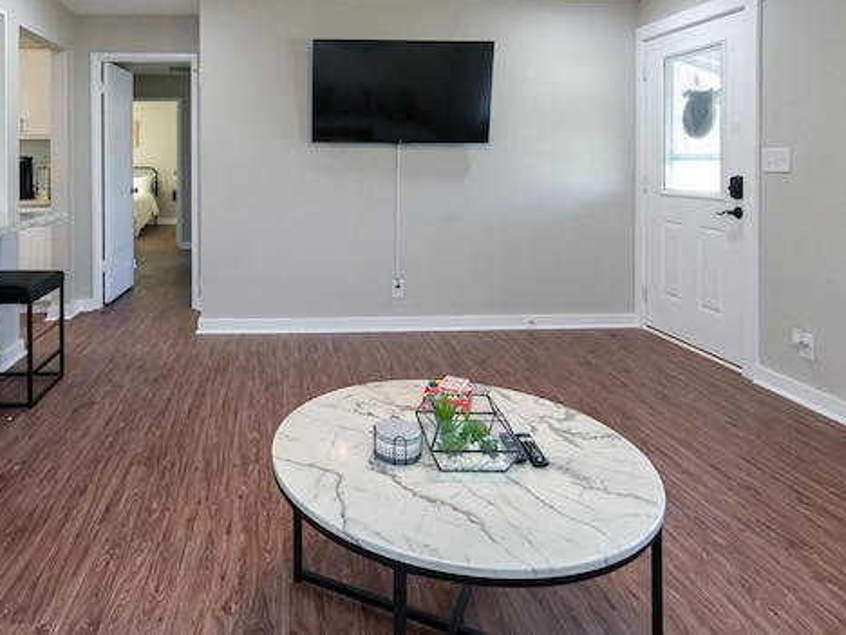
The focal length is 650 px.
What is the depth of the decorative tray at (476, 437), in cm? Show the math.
Edge pixels: (415, 410), (523, 458)
True span ≈ 30.9 cm
Apparent span = √((523 − 415)² + (458 − 410)²) = 118 px
Distance from the camera = focal length × true span / apparent span = 650 × 30.9 / 118 = 170.2 cm
